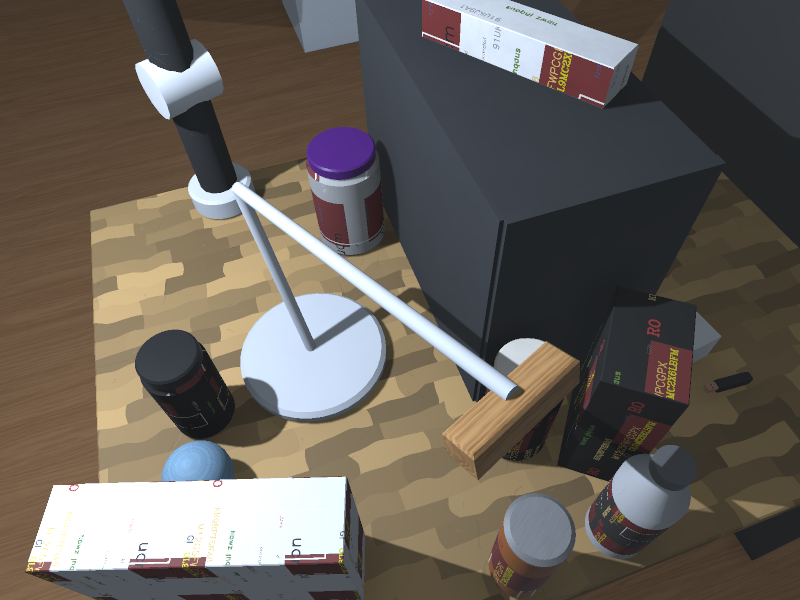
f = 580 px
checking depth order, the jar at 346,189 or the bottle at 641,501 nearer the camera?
The bottle.
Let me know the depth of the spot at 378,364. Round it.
~65 centimetres.
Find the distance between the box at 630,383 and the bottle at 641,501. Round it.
~9 centimetres.
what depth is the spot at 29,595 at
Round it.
~111 centimetres.
